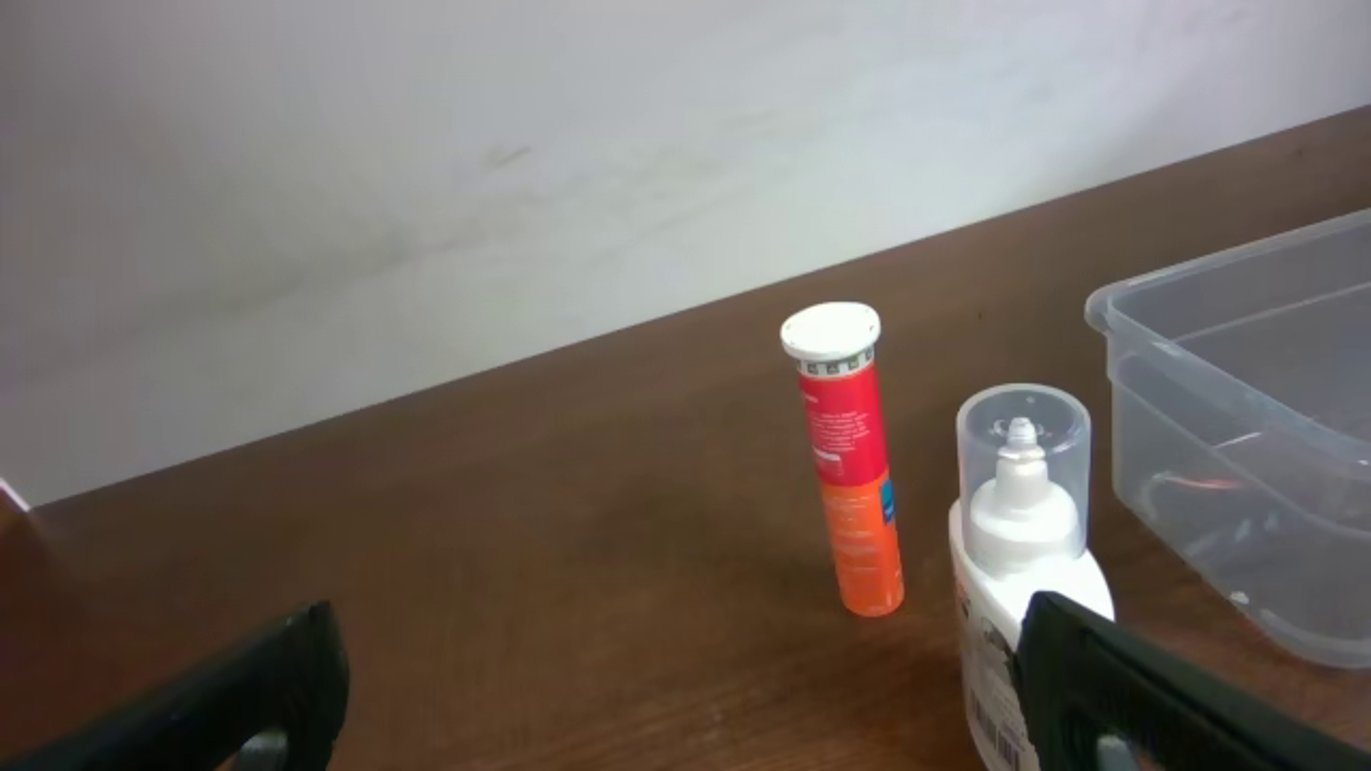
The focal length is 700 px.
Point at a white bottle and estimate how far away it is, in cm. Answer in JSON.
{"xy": [1016, 517], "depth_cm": 17.8}
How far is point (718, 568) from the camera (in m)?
0.35
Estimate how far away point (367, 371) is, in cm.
61.3
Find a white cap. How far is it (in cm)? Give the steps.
Position in the image: (830, 330)
Opposite edges: (780, 331), (879, 331)
Apparent size = 879 - 780 = 99 px
Real size ≈ 3.4 cm
Distance from the camera = focal length * real size / apparent size = 700 * 3.4 / 99 = 24.0 cm
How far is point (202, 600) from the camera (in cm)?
44.0
